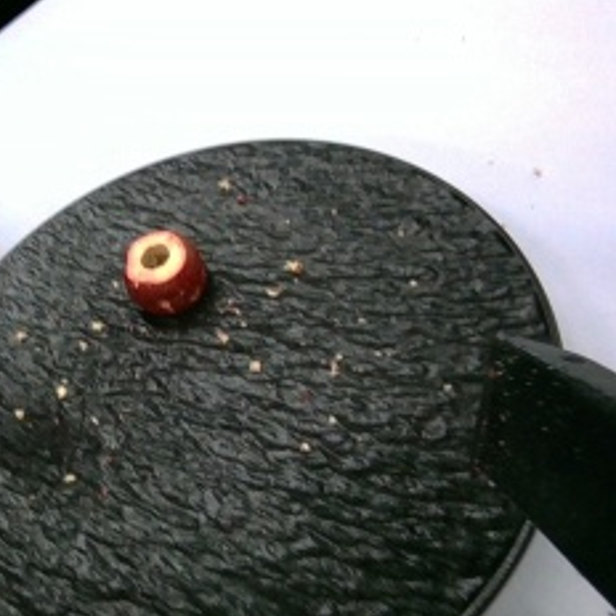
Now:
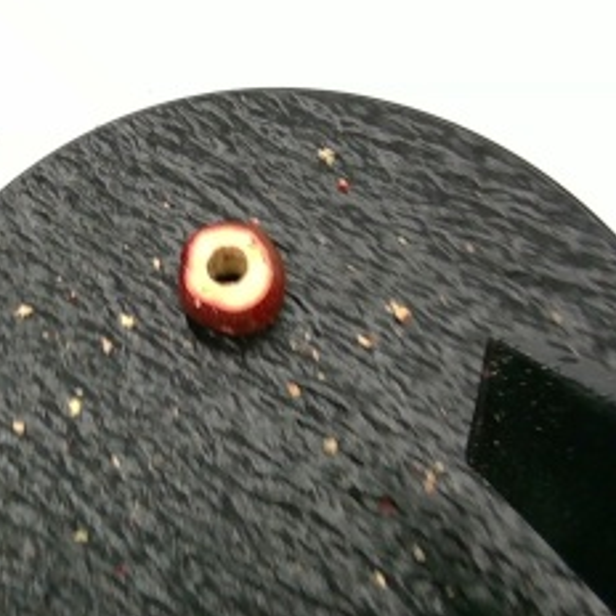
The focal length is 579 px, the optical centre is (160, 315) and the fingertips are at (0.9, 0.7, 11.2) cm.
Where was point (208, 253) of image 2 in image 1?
[141, 252]
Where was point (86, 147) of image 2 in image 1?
[58, 222]
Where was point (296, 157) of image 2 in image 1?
[205, 192]
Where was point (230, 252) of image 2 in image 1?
[156, 248]
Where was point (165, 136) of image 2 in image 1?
[113, 203]
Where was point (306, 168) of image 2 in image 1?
[213, 197]
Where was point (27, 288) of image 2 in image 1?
[22, 321]
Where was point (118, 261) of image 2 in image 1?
[87, 290]
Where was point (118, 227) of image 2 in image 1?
[86, 268]
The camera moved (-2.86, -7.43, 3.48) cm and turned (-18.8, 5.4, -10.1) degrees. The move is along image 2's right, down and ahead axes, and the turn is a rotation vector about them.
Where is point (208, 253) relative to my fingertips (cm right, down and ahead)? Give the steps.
In image 1: (141, 252)
Lens distortion: small
Without the rotation = (141, 252) rotated by (18.8, -5.4, 10.1) degrees = (112, 37)
Shift in y = 37 - 253 = -216 px
Pixels from centre = 37 - 315 = -278 px
Depth = (focal length * move down - pixels from centre * move ahead) / shift = (579 * (-7.43) - (-278) * 3.48) / (-216) = (-4301.97 - (-967.44)) / (-216) = -3334.53 / (-216) = 15.4 cm
Right of the camera = (x - centre x) * depth / focal length = (208 - 160) * 15.4 / 579 = 1.3 cm
Down from the camera = (y - centre y) * depth / focal length = (253 - 315) * 15.4 / 579 = -1.6 cm
Offset = (right, down, depth) - fingertips = (1.3, -1.6, 15.4) - (0.9, 0.7, 11.2) = (0.4, -2.3, 4.2) cm
Between the fingers? no
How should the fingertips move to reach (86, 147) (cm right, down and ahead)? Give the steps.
In image 1: (58, 222)
Lens distortion: small
Without the rotation = (58, 222) rotated by (18.8, -5.4, 10.1) degrees = (23, -21)
Shift in y = -21 - 147 = -168 px
Pixels from centre = -21 - 315 = -336 px
Depth = (focal length * move down - pixels from centre * move ahead) / shift = (579 * (-7.43) - (-336) * 3.48) / (-168) = (-4301.97 - (-1169.28)) / (-168) = -3132.69 / (-168) = 18.6 cm
Right of the camera = (x - centre x) * depth / focal length = (86 - 160) * 18.6 / 579 = -2.4 cm
Down from the camera = (y - centre y) * depth / focal length = (147 - 315) * 18.6 / 579 = -5.4 cm
Offset = (right, down, depth) - fingertips = (-2.4, -5.4, 18.6) - (0.9, 0.7, 11.2) = (-3.3, -6.1, 7.4) cm
Between the fingers? no
